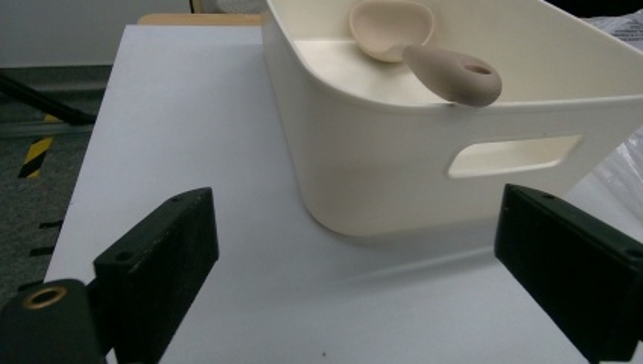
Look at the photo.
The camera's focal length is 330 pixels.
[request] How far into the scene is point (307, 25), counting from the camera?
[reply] about 350 mm
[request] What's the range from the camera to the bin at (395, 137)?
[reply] about 129 mm
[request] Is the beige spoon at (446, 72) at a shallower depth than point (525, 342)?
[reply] yes
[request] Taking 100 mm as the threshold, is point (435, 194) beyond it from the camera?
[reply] yes
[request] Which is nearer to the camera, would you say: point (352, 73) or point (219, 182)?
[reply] point (219, 182)
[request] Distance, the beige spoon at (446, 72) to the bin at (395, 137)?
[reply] about 30 mm
